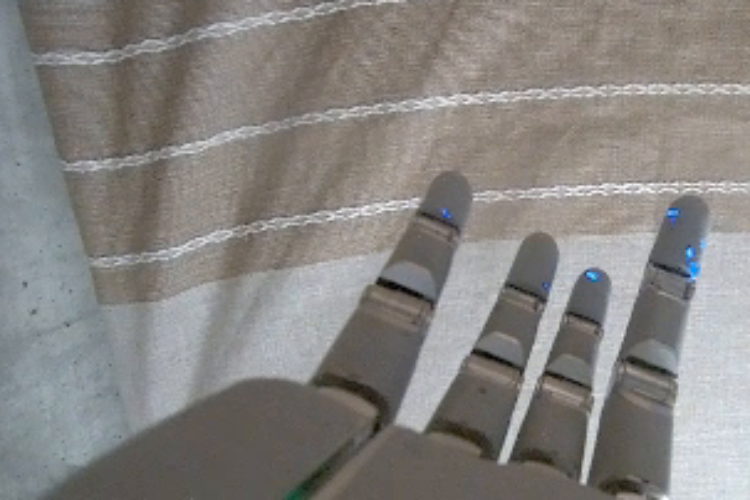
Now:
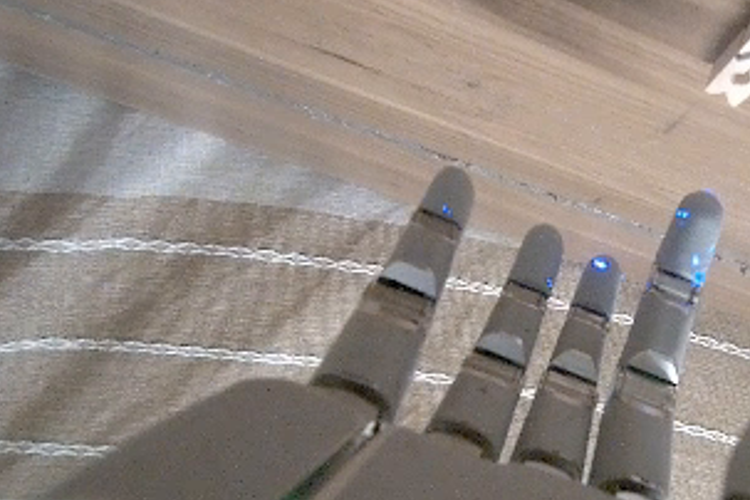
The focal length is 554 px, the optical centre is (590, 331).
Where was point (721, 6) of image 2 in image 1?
out of view
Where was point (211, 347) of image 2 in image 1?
[375, 103]
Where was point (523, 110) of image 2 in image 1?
out of view
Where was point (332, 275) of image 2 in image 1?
[462, 3]
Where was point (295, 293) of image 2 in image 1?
[433, 30]
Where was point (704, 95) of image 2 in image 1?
out of view
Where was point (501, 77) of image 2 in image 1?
out of view
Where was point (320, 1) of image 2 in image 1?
out of view
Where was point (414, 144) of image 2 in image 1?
out of view
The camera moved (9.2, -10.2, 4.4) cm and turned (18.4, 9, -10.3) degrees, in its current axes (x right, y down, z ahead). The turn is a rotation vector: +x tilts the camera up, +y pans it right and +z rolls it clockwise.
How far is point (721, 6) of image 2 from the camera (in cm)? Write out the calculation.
In image 1: out of view, so can't triangulate
Depth by eye ~ 15.8 cm
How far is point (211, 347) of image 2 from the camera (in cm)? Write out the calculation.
In image 1: (375, 103)
Lens distortion: small, but non-square pixels can throw off triangulation
Depth by eye ~ 61.1 cm
